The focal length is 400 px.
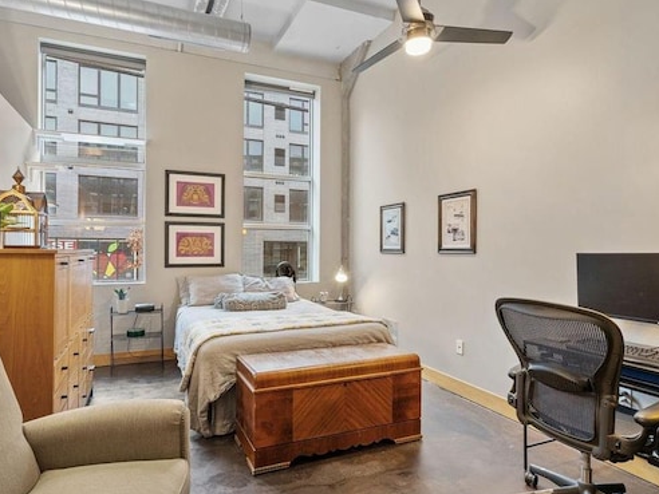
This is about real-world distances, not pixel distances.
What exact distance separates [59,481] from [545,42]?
385cm

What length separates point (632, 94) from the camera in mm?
2599

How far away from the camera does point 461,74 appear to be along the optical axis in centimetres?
377

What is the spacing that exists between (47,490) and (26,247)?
4.44 feet

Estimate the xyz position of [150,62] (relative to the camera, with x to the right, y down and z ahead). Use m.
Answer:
(-2.10, -2.16, 4.61)

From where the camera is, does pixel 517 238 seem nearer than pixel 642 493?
No

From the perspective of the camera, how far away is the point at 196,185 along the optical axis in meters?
4.85

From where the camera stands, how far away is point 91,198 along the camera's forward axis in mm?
4414

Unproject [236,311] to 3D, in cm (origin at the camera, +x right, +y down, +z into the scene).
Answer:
(-94, 65, 395)

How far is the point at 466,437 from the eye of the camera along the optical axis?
2.87 metres

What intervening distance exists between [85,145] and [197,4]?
6.48 feet

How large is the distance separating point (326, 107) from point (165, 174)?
237cm

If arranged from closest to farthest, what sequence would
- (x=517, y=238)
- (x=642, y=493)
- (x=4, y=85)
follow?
1. (x=642, y=493)
2. (x=517, y=238)
3. (x=4, y=85)

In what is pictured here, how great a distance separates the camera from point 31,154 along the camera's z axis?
4.01 meters

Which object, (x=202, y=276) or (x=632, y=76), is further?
(x=202, y=276)

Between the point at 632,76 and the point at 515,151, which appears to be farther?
the point at 515,151

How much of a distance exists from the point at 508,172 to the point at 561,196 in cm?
50

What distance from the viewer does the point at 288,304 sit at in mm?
4479

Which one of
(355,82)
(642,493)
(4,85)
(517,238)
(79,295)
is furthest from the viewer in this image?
(355,82)

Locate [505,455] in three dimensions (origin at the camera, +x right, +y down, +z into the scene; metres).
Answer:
(1.11, 1.33, 2.62)

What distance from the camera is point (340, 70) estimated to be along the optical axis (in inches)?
222

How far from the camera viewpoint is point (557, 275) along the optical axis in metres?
3.01

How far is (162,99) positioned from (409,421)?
4312 millimetres
